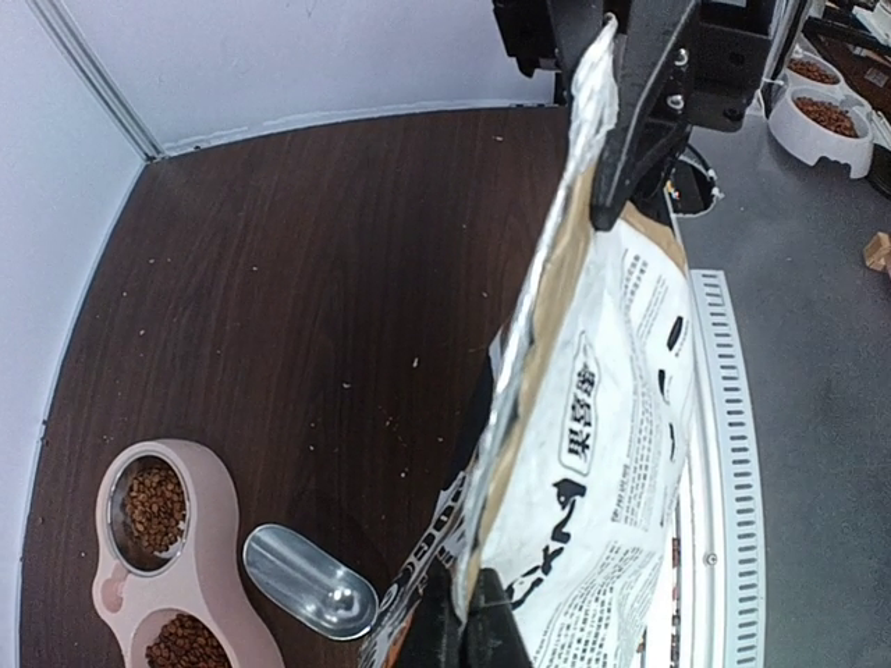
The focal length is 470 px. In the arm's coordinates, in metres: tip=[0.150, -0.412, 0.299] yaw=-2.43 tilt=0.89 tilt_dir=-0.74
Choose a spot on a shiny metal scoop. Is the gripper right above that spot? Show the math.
Shiny metal scoop: at (326, 594)
Where the gripper would land: (462, 591)
Offset right in the image ≈ -0.141 m
Offset up in the image ≈ -0.026 m
Image right, in the arm's axes = (cos(yaw), sin(yaw)) = (cos(-2.43), sin(-2.43)) = (-0.757, -0.653)
Image up, in the arm's axes = (-sin(yaw), cos(yaw)) = (0.653, -0.757)
Move = offset right × image right + offset up × image up = -0.141 × (-0.757, -0.653) + (-0.026) × (0.653, -0.757) = (0.090, 0.112) m
Goal = tip + move = (0.150, -0.412) + (0.090, 0.112) = (0.240, -0.300) m
Length of the move = √(0.090² + 0.112²) = 0.144 m
Lined up (within 0.02 m)? 0.144 ≥ 0.02, so no
